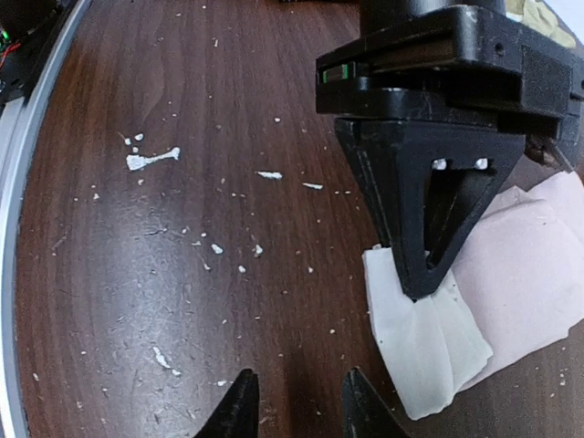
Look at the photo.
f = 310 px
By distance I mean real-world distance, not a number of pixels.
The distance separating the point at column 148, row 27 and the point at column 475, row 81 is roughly 243 mm.
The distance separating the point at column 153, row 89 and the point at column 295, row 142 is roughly 101 mm.
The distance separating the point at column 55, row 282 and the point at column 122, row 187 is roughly 65 mm.
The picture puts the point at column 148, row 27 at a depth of 199 mm.
